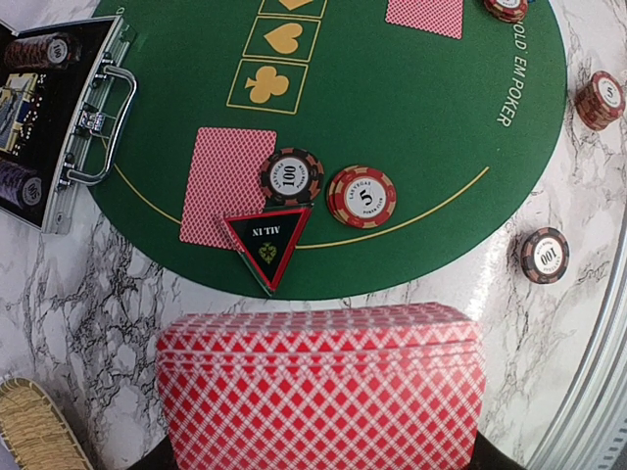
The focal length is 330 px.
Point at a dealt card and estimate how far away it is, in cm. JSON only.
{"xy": [226, 186], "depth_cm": 23.0}
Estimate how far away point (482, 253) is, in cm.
21.5
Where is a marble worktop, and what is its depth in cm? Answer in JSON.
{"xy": [88, 294], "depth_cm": 24.4}
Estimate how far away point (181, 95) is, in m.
0.24
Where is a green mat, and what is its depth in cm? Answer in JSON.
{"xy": [421, 127], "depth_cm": 21.8}
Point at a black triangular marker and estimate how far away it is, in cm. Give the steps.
Pixel: (266, 237)
Edges: (267, 212), (279, 286)
Span in the image = √((279 - 267)² + (286 - 212)²) = 75 px
Actual span ≈ 5.1 cm
Depth = focal length × actual span / span in the image = 330 × 5.1 / 75 = 22.4 cm
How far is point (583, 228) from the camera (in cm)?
20.7
